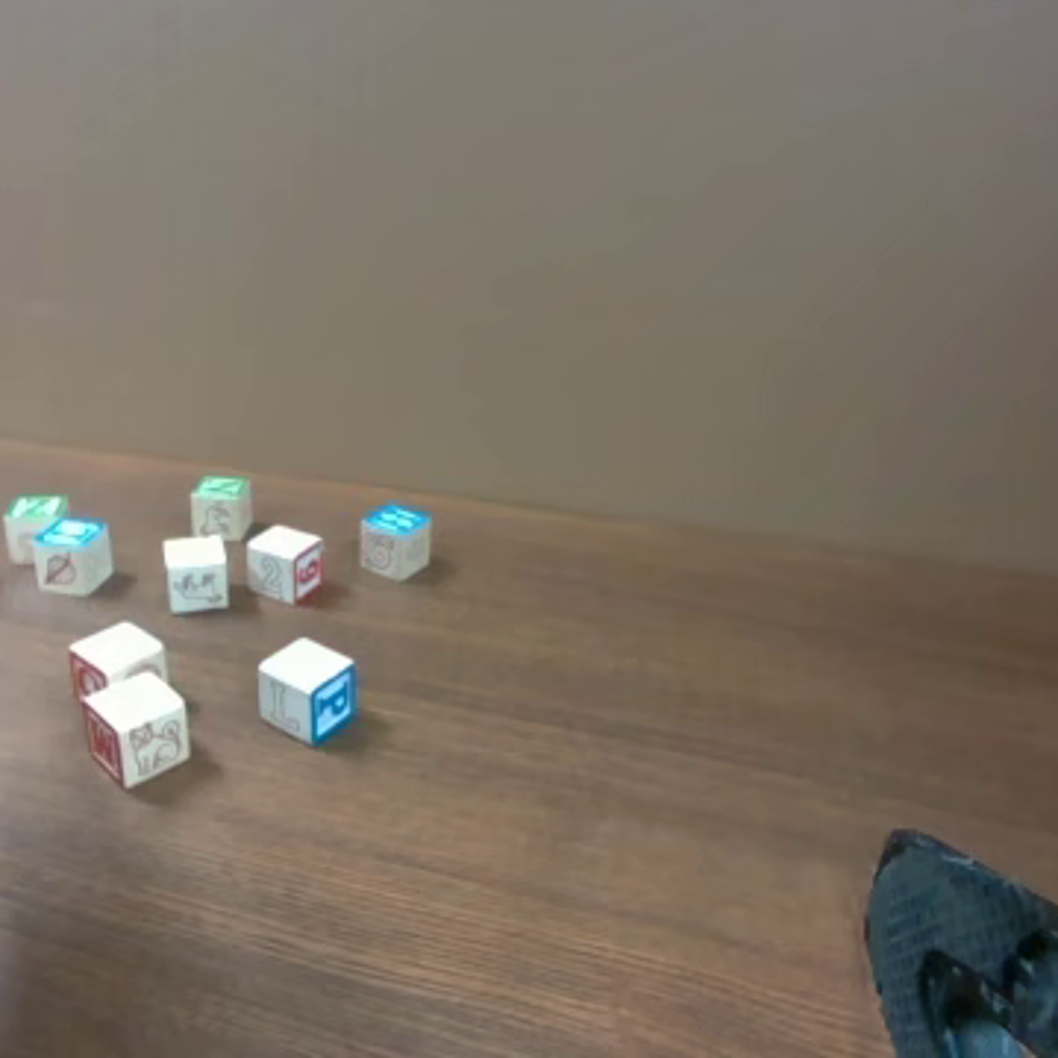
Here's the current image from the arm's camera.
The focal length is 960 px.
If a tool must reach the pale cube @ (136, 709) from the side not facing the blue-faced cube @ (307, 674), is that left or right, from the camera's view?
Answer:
Left
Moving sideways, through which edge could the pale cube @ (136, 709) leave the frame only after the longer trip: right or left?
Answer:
Right
